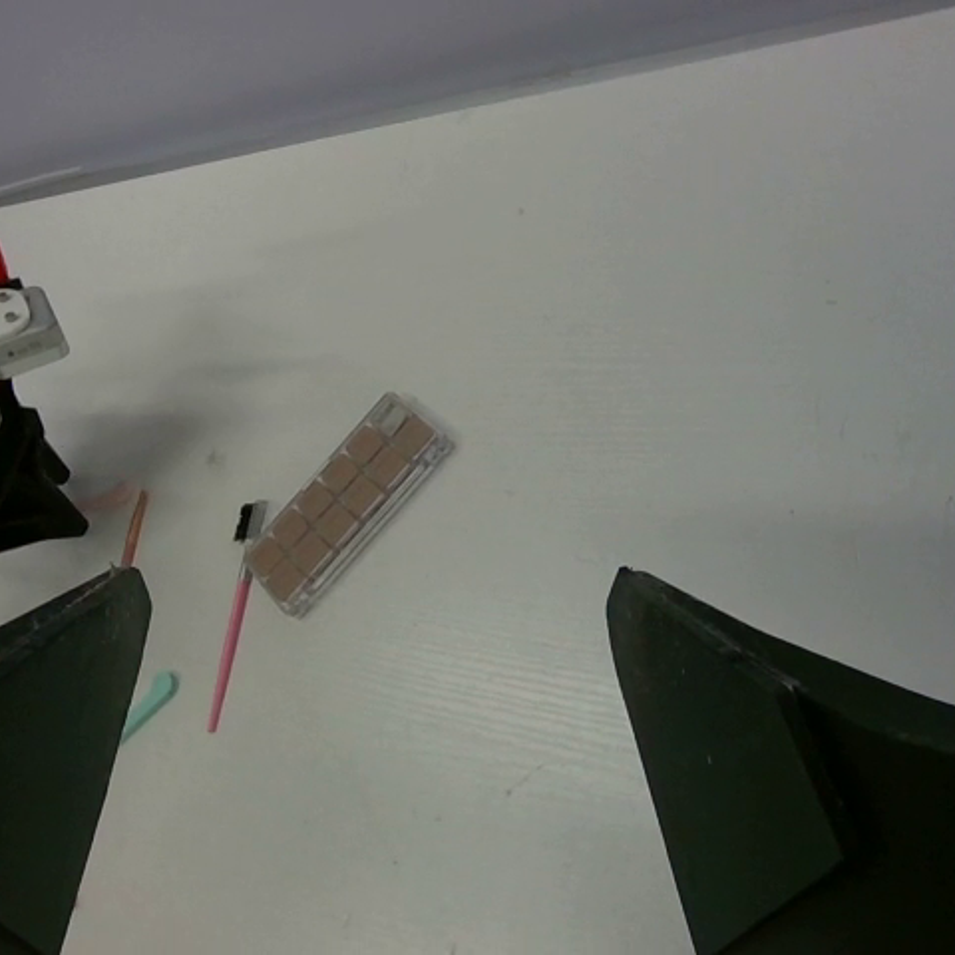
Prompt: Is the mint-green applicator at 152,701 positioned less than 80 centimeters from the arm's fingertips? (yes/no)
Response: Yes.

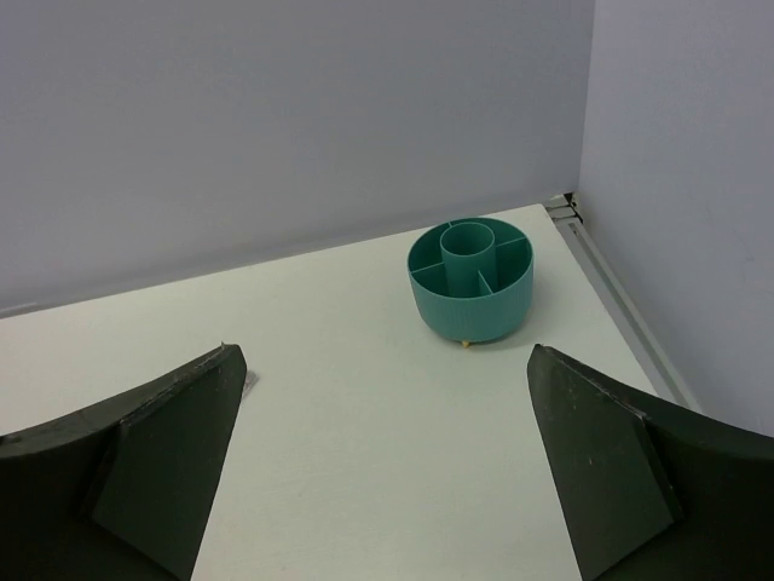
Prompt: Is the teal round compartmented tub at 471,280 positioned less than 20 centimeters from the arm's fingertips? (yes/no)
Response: No.

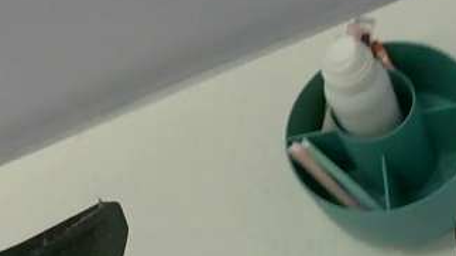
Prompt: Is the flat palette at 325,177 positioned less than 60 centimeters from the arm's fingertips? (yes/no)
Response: Yes.

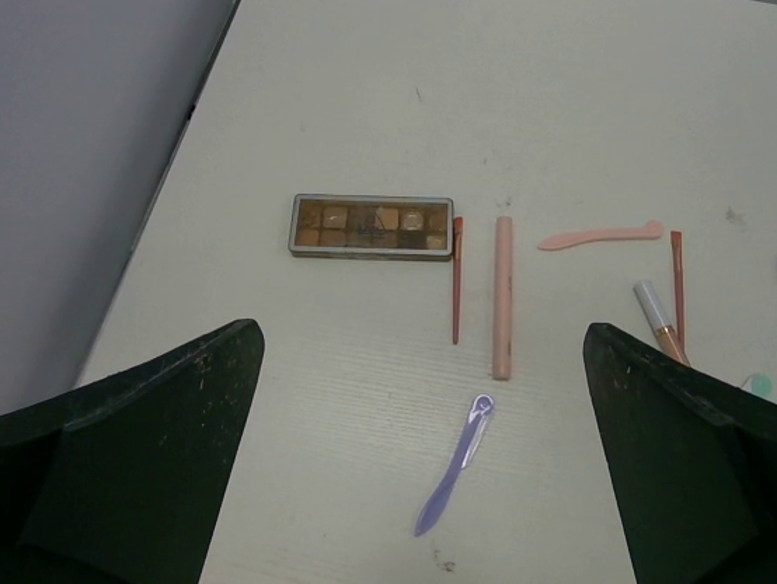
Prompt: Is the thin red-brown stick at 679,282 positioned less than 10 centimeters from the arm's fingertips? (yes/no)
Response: No.

